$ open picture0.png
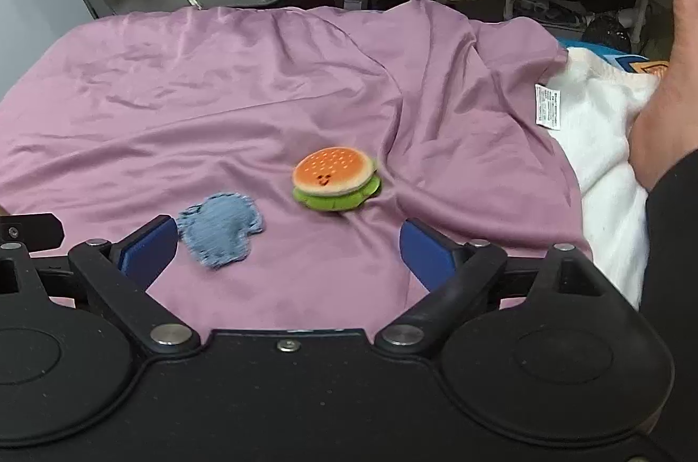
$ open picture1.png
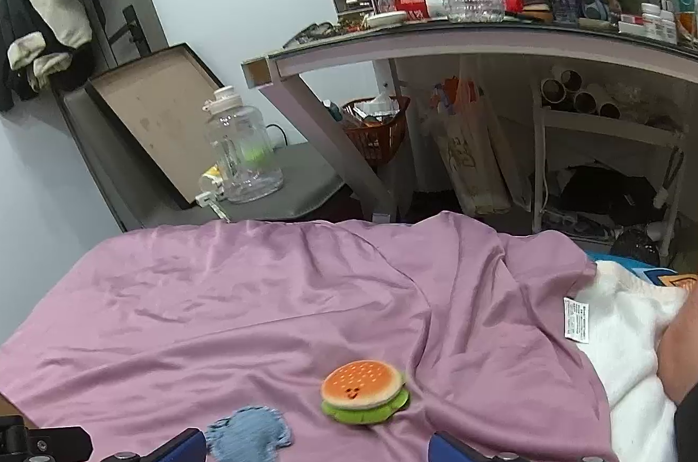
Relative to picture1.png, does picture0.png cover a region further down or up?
down
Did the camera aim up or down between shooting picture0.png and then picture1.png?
up
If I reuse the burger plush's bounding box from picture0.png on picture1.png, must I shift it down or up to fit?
down
